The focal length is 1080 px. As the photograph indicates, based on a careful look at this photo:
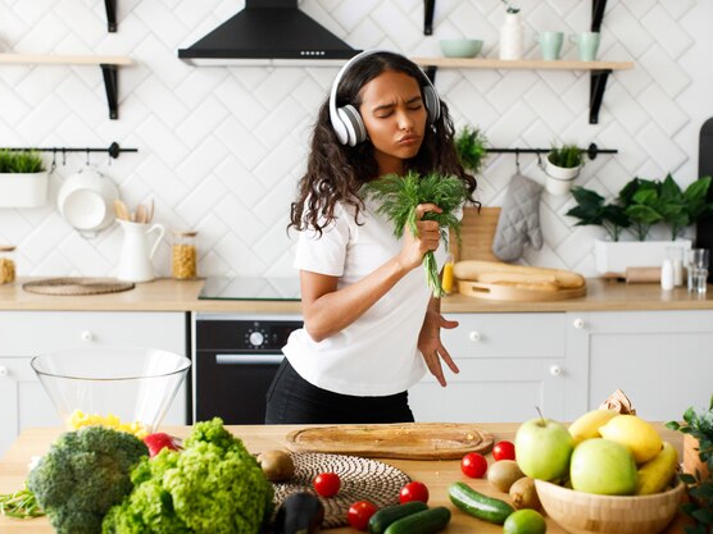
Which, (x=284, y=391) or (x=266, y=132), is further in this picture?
(x=266, y=132)

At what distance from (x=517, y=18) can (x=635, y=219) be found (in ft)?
3.04

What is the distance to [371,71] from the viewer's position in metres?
2.40

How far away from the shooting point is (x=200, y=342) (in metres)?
3.73

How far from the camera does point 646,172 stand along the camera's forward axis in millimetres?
4453

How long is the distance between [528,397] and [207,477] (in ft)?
8.20

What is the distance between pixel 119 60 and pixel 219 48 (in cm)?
46

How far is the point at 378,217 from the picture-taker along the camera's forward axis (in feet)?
7.99

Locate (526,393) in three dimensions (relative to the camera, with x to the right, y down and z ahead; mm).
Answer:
(607, 454, 3847)

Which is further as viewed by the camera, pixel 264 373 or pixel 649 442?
pixel 264 373

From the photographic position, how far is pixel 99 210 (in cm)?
419

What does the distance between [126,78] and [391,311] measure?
7.13 feet

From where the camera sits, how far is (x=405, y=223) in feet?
6.98

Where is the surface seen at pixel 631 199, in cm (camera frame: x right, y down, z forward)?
(111, -27, 434)

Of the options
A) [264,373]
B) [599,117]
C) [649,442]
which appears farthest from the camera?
[599,117]

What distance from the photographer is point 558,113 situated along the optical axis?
4380mm

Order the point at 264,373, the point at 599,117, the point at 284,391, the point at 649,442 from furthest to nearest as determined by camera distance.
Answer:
the point at 599,117
the point at 264,373
the point at 284,391
the point at 649,442

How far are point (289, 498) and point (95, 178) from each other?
2.80 meters

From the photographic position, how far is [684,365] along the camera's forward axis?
3923mm

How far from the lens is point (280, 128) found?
4264 mm

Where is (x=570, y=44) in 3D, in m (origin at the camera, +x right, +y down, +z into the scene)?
(0.86, -0.90, 4.34)

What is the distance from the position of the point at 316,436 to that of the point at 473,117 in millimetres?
2457
